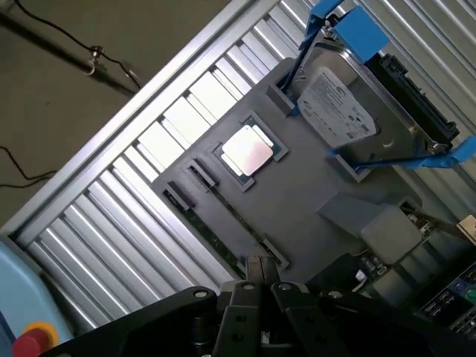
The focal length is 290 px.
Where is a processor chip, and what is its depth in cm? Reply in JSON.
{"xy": [247, 149], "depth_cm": 30.1}
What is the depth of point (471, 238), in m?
0.191
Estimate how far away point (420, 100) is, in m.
0.161
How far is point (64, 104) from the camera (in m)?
1.225
